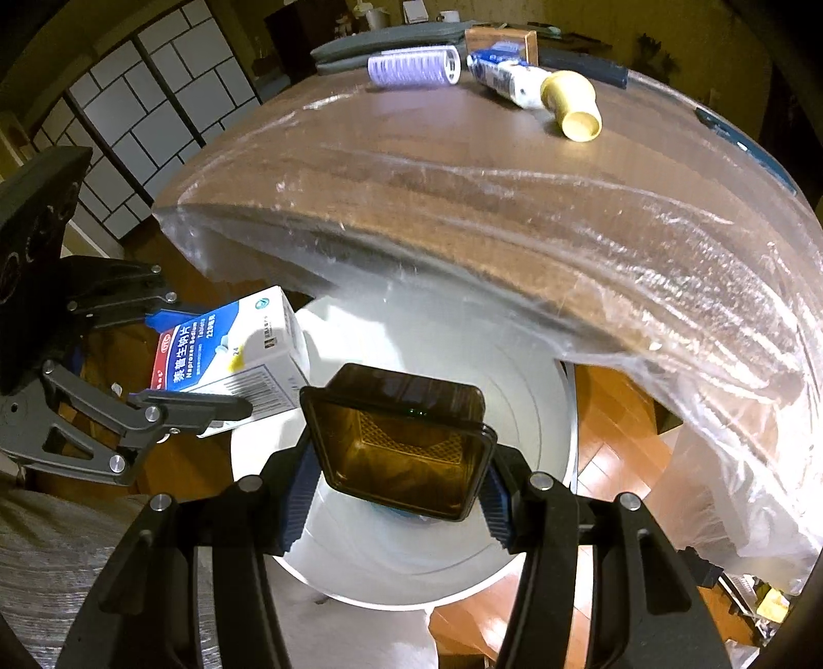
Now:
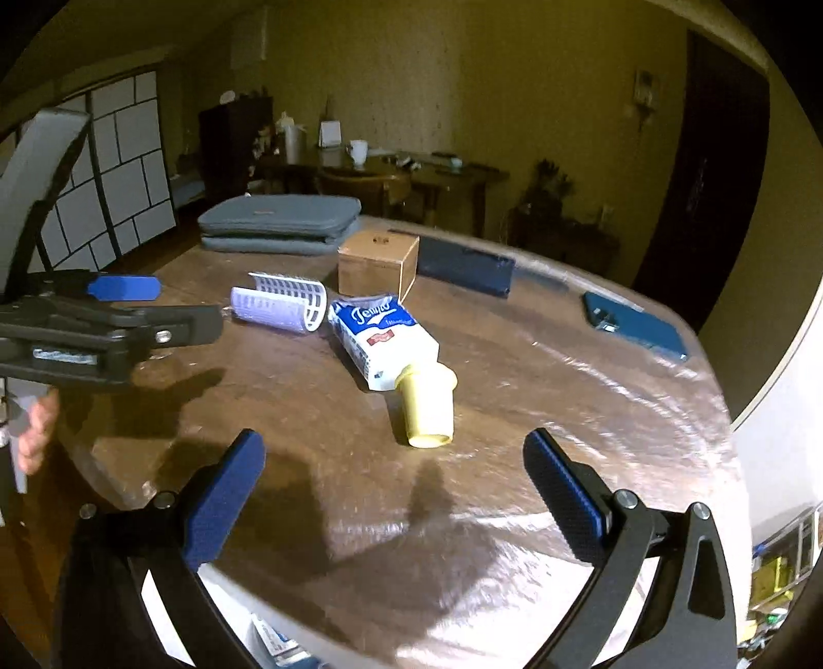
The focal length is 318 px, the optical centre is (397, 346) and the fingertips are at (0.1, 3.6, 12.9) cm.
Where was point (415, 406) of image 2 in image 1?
[563, 95]
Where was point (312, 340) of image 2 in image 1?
[453, 90]
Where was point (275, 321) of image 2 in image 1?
[415, 77]
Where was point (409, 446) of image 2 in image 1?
[564, 138]
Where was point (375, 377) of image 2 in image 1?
[521, 92]
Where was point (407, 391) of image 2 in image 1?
[553, 91]
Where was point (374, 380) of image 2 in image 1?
[520, 95]
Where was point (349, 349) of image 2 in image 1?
[492, 80]
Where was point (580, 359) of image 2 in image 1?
[702, 139]
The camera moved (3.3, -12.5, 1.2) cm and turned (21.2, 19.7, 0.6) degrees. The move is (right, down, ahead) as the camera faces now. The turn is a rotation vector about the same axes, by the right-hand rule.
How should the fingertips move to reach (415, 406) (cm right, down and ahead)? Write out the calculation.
Same point in image 1: (563, 95)
Lens distortion: too large to triangulate
Depth by eye: about 18.6 cm
Right of the camera = (x - centre x) * depth / focal length = (415 - 397) * 18.6 / 318 = 1.1 cm
Down from the camera = (y - centre y) * depth / focal length = (406 - 346) * 18.6 / 318 = 3.5 cm
From the fingertips = (right, down, depth) - fingertips = (1.1, 3.5, 18.6) - (0.1, 3.6, 12.9) = (1.0, -0.1, 5.7) cm
Between the fingers? no
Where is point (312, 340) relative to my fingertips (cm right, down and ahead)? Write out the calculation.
Same point in image 1: (453, 90)
Lens distortion: too large to triangulate
Depth by eye: about 26.0 cm
Right of the camera: about -7.1 cm
Down from the camera: about -0.5 cm
From the fingertips = (right, down, depth) - fingertips = (-7.1, -0.5, 26.0) - (0.1, 3.6, 12.9) = (-7.2, -4.1, 13.1) cm
Between the fingers? no
